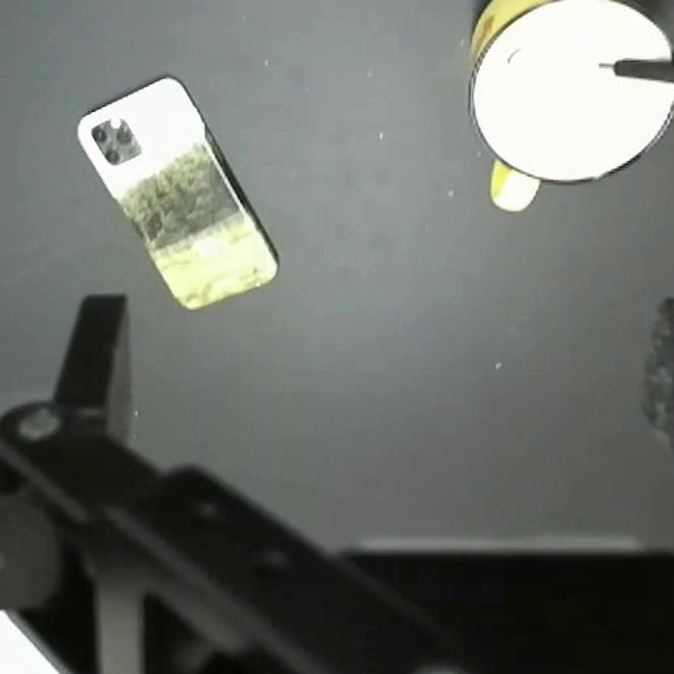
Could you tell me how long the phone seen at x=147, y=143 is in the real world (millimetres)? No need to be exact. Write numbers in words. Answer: one hundred fifty millimetres
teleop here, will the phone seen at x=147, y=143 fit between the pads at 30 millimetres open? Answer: no
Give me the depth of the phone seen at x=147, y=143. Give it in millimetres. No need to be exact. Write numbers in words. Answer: six hundred twelve millimetres
